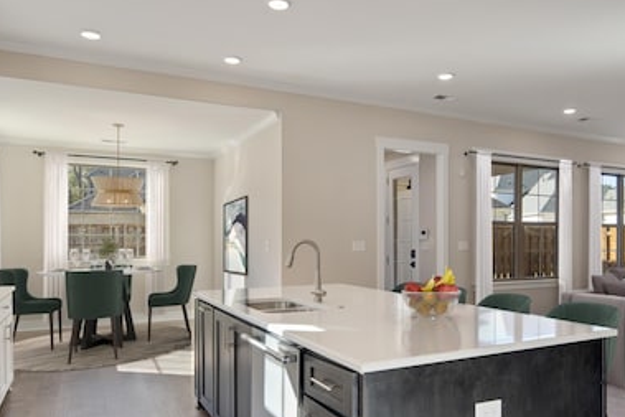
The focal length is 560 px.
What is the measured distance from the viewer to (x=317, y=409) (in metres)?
1.99

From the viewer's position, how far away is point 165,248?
8.78 metres

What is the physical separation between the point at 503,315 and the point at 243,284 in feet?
16.5

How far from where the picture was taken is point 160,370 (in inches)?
213

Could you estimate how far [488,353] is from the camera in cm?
188

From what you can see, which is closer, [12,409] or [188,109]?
[12,409]

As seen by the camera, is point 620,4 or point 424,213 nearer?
point 620,4

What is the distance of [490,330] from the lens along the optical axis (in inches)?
87.3

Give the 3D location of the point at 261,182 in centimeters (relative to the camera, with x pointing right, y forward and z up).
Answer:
(-57, 662, 29)

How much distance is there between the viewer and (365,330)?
7.47ft

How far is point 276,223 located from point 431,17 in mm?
2763

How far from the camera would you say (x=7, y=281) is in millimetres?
7018

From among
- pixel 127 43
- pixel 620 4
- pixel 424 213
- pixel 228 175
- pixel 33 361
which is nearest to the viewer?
pixel 620 4

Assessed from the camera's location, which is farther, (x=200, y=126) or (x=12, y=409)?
(x=200, y=126)

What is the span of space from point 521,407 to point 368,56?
3.65 m

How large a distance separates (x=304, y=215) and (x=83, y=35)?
2505 millimetres

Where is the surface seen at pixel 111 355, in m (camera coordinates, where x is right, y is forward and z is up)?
(-2.14, 6.16, -1.59)

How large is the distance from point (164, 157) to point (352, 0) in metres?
5.75

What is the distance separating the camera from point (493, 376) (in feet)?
6.24

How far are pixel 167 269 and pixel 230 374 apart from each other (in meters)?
5.90

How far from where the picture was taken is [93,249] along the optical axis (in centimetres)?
866

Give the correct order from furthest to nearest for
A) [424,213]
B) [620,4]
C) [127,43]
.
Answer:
[424,213] > [127,43] > [620,4]

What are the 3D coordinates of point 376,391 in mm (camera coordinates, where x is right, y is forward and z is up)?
(206, 1727, -587)
